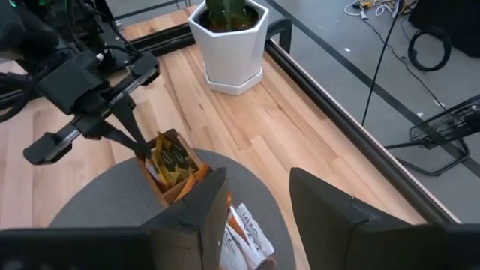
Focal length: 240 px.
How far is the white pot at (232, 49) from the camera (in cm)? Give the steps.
Physical span ≈ 11.8 cm
Edge pixels: (199, 47), (263, 47)
Span in pixels = 263 - 199 = 64 px
Depth = focal length · physical span / span in pixels = 240 · 11.8 / 64 = 44.2 cm
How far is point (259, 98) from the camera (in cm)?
49.7
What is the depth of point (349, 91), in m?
1.619
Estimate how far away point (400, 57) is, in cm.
178.4
